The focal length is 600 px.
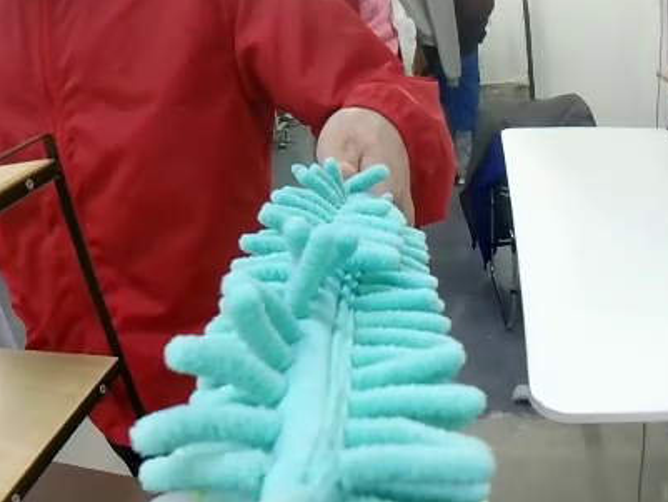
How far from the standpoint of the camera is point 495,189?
91.31 inches

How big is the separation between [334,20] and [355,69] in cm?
5.6

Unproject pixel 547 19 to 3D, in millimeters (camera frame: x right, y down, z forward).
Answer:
(1298, -1399, 3294)

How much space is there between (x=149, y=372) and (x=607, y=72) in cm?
349.1

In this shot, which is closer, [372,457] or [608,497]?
[372,457]

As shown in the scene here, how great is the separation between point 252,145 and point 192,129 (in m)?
0.08

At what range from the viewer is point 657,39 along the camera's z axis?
10.298 ft

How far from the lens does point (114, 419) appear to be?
0.72 meters

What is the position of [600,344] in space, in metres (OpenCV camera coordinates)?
(0.327, 0.110, 0.678)

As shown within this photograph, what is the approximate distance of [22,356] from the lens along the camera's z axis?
19.82 inches

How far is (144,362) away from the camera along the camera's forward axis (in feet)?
2.26

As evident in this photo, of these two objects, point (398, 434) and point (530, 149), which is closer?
point (398, 434)

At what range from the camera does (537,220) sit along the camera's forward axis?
1.02 meters

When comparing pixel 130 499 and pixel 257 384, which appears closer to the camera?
pixel 257 384

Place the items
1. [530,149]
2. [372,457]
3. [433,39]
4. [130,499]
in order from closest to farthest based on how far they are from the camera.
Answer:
[372,457], [130,499], [530,149], [433,39]

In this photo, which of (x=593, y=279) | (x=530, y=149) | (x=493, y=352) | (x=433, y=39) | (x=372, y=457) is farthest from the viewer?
(x=433, y=39)

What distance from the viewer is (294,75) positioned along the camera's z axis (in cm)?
57.2

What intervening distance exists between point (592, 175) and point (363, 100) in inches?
33.93

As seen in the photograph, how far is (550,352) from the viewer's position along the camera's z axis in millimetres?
678

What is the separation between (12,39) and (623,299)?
84.1 centimetres

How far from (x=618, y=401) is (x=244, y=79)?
530 mm

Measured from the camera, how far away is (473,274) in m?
2.73

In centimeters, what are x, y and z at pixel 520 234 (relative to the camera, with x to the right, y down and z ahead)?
(31.3, -3.0, 97.5)
